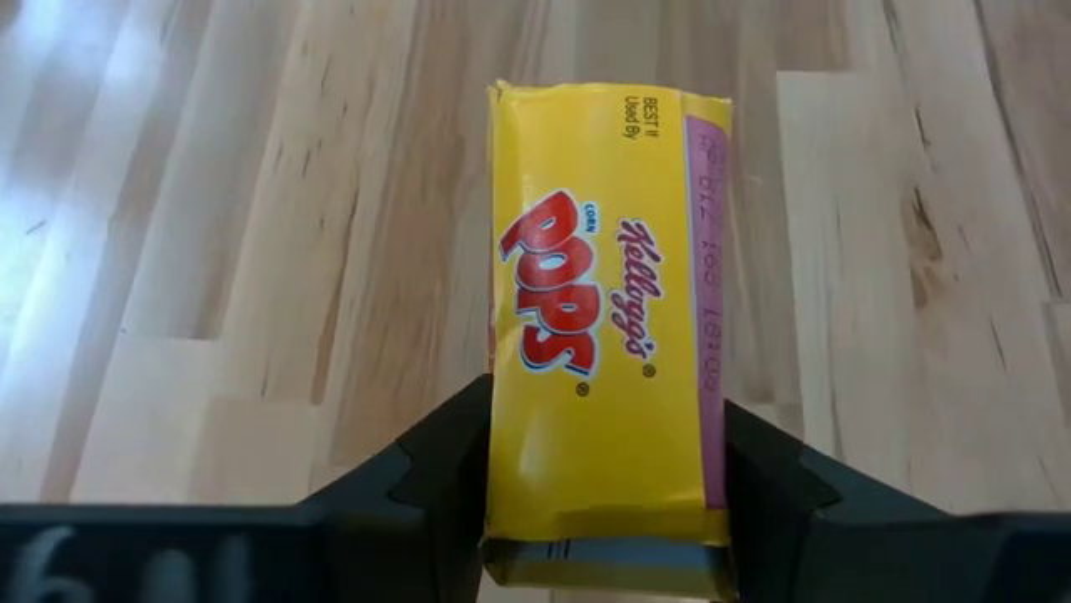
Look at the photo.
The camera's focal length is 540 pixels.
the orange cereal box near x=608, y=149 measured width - 0.031 metres
